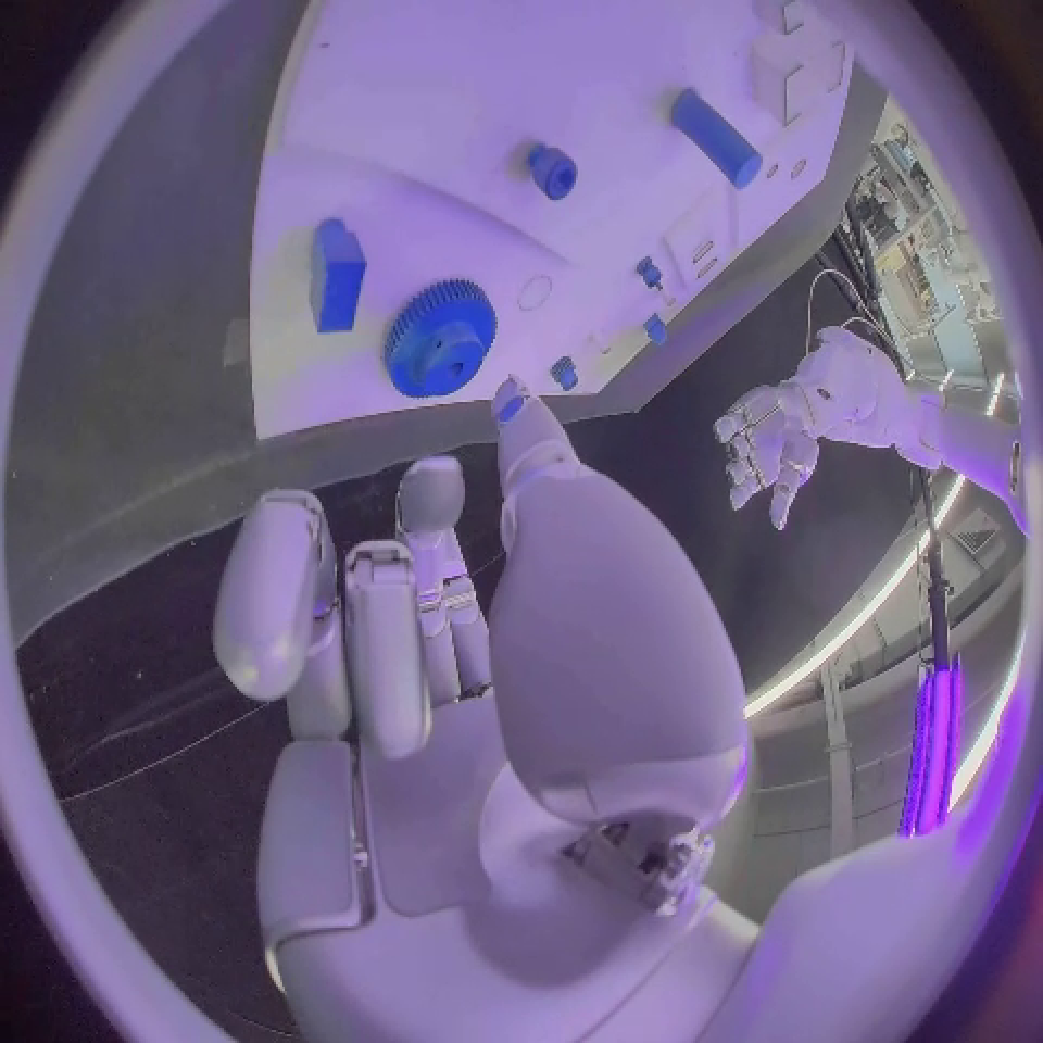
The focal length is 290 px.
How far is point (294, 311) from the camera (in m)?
0.081
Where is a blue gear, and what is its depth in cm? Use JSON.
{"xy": [444, 335], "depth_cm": 12.2}
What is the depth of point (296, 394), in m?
0.112
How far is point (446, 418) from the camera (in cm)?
22.8
